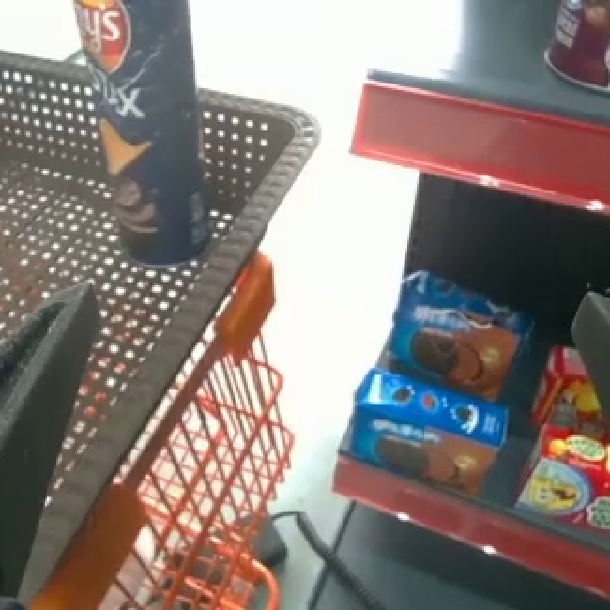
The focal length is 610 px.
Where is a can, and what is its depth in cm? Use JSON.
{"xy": [134, 30], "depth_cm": 29.3}
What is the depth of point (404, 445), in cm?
60.6
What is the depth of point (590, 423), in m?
0.64
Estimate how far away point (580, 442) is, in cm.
55.8
